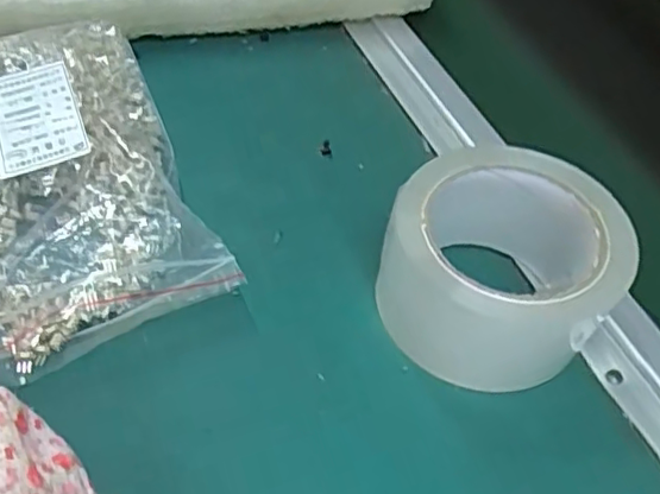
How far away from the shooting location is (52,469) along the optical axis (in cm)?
24.0

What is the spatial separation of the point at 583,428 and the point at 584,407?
0.011 meters

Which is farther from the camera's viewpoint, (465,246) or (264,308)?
(465,246)

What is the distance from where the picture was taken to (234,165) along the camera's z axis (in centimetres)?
42.2

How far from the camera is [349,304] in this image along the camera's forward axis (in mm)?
370

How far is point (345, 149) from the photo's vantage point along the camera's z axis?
1.479 ft

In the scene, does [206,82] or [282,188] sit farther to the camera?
[206,82]

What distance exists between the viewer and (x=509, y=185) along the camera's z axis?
0.365 metres

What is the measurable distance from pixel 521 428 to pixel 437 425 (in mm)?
40

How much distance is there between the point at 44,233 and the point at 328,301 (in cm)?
15.9

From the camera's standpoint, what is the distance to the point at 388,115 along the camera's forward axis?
0.470 m

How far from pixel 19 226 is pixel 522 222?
27.2cm

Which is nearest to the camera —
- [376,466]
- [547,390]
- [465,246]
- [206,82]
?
[376,466]

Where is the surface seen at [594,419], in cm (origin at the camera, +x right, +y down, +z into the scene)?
(12.4, 8.3, 34.9)

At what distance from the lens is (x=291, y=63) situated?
0.497 m

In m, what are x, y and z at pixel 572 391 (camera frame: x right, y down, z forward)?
(0.117, 0.071, 0.357)

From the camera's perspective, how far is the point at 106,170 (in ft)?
1.316

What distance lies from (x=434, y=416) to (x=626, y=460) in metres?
0.087

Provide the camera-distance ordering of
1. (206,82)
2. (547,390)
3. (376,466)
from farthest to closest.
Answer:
(206,82)
(547,390)
(376,466)

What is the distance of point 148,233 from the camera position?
37.6 cm

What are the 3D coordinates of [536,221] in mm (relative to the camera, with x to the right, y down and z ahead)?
(104, -12, 378)

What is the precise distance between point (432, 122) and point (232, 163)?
0.134m

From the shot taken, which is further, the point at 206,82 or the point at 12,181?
the point at 206,82
